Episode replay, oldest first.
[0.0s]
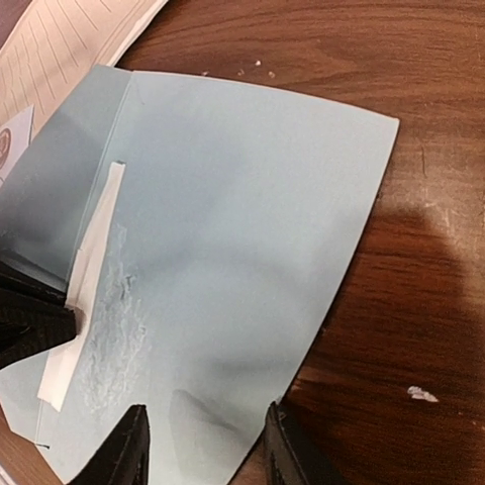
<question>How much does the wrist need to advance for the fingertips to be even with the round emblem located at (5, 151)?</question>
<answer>14.6 cm.</answer>
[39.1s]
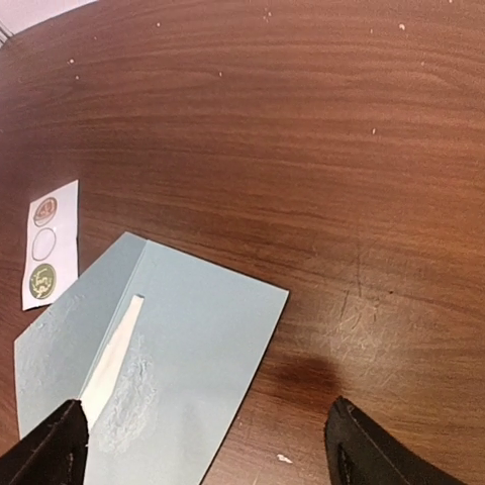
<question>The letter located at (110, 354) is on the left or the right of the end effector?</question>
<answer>Left.</answer>
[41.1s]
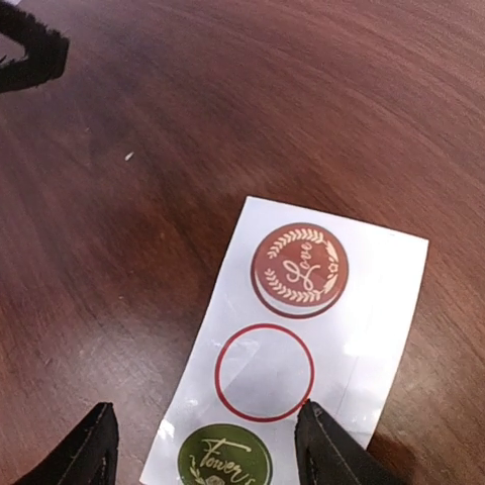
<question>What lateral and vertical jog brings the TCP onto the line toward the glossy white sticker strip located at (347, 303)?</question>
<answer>Right: 4.5 cm, up: 2.8 cm.</answer>
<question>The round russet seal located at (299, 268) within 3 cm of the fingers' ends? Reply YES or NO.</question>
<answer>NO.</answer>
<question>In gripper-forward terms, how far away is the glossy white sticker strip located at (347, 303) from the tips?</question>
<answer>2.2 cm.</answer>
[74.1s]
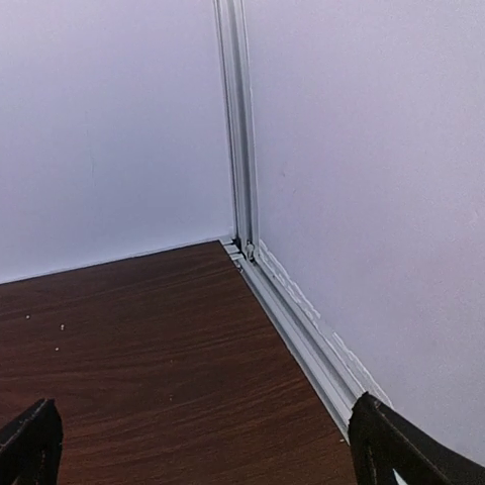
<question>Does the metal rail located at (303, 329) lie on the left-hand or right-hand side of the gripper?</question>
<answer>Right.</answer>
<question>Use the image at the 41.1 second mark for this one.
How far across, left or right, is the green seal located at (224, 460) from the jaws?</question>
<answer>Right: 0.6 cm.</answer>
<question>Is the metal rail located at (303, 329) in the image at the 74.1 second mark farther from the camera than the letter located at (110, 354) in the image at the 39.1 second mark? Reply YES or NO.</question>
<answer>YES.</answer>
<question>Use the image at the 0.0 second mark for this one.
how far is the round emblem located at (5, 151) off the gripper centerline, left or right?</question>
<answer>Left: 13.5 cm.</answer>
